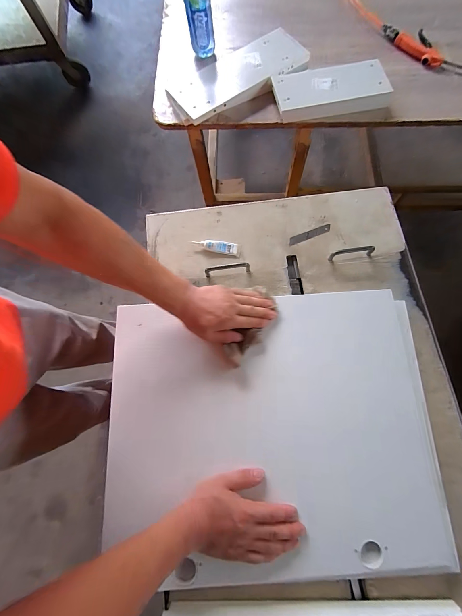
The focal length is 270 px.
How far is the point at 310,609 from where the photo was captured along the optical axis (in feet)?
1.412

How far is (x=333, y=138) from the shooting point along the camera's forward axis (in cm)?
150.1

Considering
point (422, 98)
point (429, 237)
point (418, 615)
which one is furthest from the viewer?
point (429, 237)

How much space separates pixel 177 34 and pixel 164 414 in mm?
1120

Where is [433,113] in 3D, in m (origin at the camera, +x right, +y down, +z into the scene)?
(0.546, -0.523, 0.676)

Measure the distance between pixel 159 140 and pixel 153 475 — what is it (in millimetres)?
1937

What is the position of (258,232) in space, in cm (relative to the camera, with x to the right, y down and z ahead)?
(6.5, -17.3, 61.1)

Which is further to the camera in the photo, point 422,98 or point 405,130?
point 405,130

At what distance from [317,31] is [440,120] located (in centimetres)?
48.2

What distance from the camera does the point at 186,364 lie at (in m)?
0.525

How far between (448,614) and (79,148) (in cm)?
249.9

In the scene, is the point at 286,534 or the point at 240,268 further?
the point at 240,268

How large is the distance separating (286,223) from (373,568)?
632 mm

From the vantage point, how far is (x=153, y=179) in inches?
66.18

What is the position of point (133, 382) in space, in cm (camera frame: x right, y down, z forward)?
(-16.9, 13.0, 49.7)

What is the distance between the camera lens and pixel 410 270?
0.567 m

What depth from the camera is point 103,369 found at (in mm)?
1319

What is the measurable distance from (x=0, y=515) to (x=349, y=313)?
1633 mm

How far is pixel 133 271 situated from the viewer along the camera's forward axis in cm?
41.4

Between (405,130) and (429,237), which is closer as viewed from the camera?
(429,237)

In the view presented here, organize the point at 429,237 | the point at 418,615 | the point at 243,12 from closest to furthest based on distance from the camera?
the point at 418,615
the point at 243,12
the point at 429,237

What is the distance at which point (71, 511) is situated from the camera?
120.3 centimetres

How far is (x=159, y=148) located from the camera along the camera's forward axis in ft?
5.792
